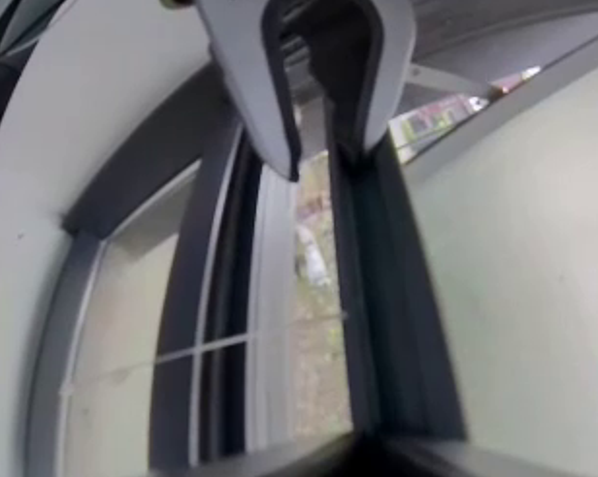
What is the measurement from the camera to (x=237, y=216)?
0.754ft

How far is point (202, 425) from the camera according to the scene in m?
0.14

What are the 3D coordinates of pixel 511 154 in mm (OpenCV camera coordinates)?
(332, -151, 393)

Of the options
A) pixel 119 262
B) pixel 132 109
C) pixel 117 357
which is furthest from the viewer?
pixel 119 262

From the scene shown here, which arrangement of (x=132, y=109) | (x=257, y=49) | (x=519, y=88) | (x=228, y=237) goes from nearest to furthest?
(x=257, y=49) < (x=228, y=237) < (x=519, y=88) < (x=132, y=109)

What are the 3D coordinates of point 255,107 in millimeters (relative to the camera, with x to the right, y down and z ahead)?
(-21, -59, 133)

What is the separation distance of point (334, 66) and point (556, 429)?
0.41 m

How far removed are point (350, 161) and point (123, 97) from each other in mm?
536

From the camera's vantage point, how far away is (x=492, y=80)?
1.356 ft

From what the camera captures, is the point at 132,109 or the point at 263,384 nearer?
the point at 263,384

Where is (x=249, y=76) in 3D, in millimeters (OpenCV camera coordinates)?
(-24, -71, 127)

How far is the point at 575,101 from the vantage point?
0.32 meters

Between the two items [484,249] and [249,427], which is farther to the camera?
[484,249]

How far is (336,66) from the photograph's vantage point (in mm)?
168

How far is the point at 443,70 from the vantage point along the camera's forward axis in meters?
0.41

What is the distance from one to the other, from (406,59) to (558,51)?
1.550 feet

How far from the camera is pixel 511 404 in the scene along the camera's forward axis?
0.26 meters

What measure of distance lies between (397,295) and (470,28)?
464mm

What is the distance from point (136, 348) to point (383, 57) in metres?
0.81

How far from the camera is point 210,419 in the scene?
0.14 meters

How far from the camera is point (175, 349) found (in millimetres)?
180

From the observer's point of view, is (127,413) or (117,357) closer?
(127,413)

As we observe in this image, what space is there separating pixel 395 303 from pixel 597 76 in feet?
1.79
